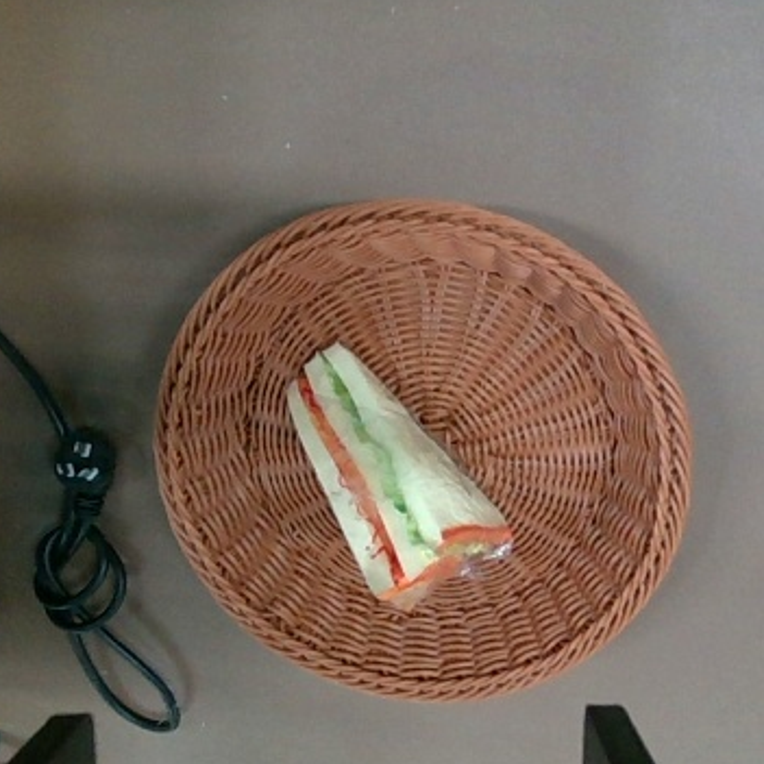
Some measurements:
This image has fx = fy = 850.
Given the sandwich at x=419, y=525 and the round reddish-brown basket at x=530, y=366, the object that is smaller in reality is the sandwich.
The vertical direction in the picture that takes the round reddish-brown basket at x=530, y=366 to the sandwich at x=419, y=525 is down.
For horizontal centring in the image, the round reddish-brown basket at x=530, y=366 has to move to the left.
